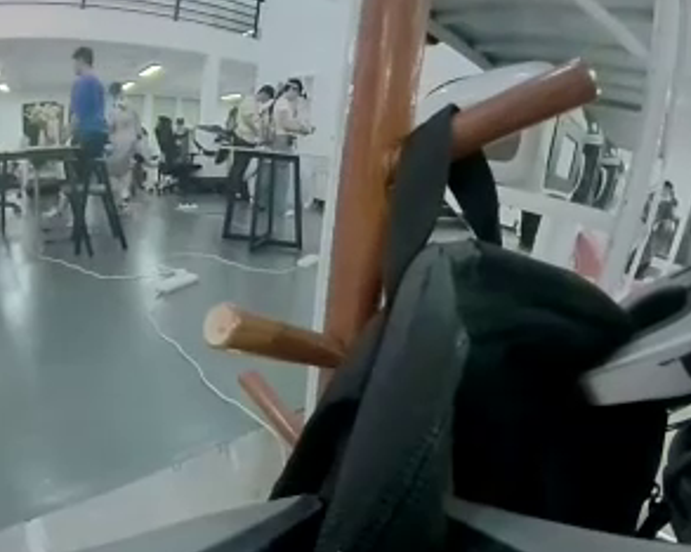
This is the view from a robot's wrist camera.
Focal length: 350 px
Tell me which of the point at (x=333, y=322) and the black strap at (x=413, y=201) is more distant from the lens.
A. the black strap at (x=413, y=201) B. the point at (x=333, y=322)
B

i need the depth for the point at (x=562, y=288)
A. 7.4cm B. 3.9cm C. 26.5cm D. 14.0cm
D

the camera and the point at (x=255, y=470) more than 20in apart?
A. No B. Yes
B

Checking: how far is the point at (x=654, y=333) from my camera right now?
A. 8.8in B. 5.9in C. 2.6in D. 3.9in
B

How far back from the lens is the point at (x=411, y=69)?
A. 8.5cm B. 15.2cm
B

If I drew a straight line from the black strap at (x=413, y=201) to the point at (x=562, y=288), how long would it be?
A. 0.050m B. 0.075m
B

